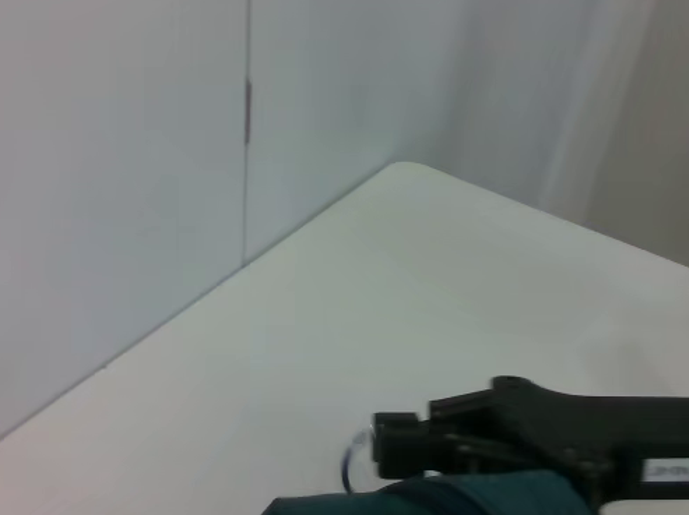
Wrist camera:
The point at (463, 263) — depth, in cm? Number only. 65.3
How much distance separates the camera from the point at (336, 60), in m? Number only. 0.594
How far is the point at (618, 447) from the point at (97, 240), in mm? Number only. 289
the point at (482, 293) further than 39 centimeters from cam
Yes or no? Yes
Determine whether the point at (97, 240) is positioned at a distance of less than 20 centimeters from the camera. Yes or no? No
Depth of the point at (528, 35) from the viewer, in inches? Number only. 34.8
